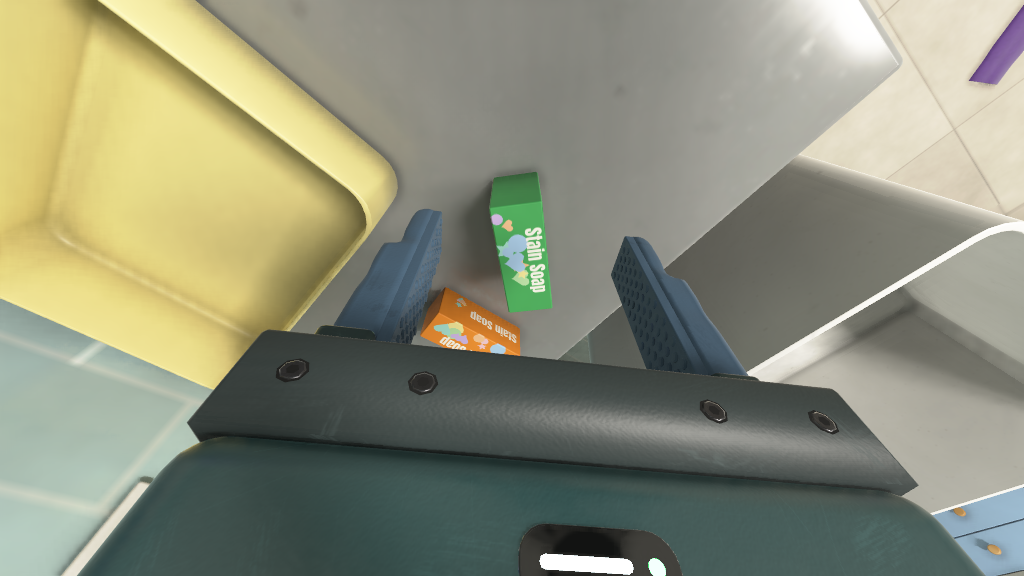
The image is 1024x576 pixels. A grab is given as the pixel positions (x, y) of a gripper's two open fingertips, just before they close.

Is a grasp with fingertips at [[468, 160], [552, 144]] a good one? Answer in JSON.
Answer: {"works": false, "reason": "misses"}

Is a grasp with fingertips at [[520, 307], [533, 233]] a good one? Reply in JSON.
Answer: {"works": false, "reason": "finger_hits_object"}

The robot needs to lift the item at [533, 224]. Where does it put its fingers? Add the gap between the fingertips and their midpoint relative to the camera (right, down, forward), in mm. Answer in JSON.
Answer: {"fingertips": [[486, 246], [558, 237]], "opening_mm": 57, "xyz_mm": [8, -36, 283]}

